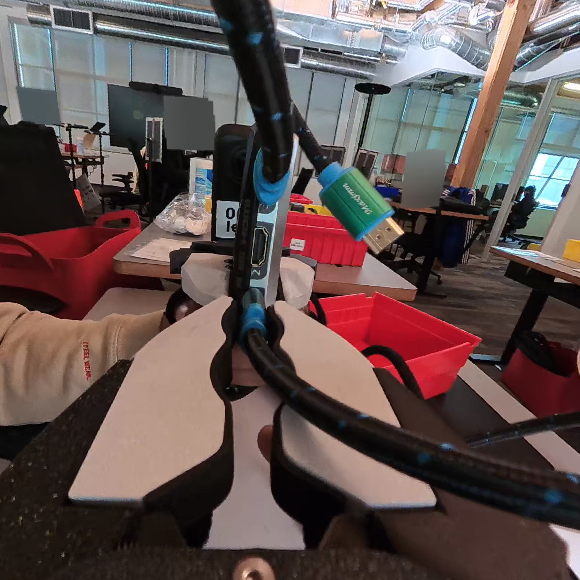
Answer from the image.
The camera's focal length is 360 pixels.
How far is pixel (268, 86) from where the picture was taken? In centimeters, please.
It's roughly 7.5 centimeters from the lens.

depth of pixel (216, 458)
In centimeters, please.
It's about 6.6 centimeters away.

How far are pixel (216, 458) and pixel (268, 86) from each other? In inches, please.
It comes to 2.9 inches.

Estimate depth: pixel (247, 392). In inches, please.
10.5 inches from the camera.

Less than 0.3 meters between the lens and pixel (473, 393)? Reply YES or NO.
NO

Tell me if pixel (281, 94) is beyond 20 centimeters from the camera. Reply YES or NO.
NO

